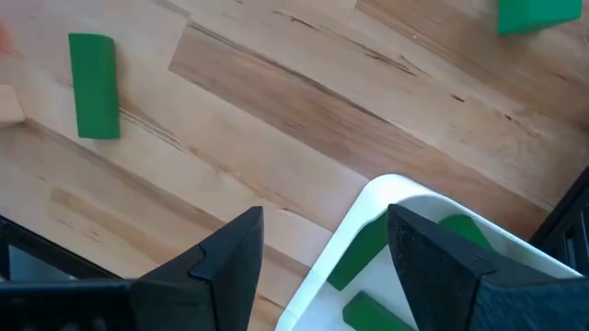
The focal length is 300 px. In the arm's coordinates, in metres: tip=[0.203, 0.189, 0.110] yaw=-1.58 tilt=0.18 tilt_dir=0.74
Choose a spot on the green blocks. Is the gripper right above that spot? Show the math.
Green blocks: at (367, 250)
Spot straight below the gripper: (333, 154)
Offset right in the image: about 0.028 m
Offset up in the image: about -0.066 m
Image right, in the arm's axes = (cos(yaw), sin(yaw)) = (cos(-1.58), sin(-1.58)) = (-0.009, -1.000)
Image up, in the arm's axes = (-sin(yaw), cos(yaw)) = (1.000, -0.009)
Move = offset right * image right + offset up * image up = 0.028 * (-0.009, -1.000) + (-0.066) * (1.000, -0.009) = (-0.066, -0.027) m
Goal = tip + move = (0.203, 0.189) + (-0.066, -0.027) = (0.137, 0.162) m
Distance to move = sqrt((-0.066)^2 + (-0.027)^2) = 0.071 m
Lined up (within 0.02 m)? 0.071 >= 0.02, so no
